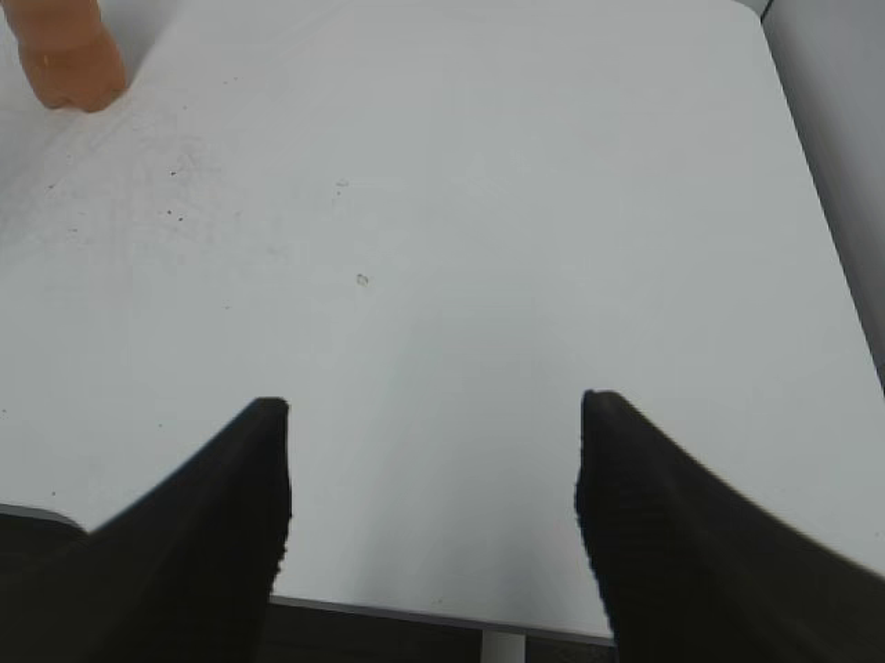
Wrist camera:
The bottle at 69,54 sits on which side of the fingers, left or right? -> left
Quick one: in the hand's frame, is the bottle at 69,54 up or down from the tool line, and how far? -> 0.039 metres up
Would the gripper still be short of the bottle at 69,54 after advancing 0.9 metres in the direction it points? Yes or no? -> no
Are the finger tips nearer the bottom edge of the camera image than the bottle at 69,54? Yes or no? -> yes
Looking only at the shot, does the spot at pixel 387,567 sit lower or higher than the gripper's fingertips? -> lower
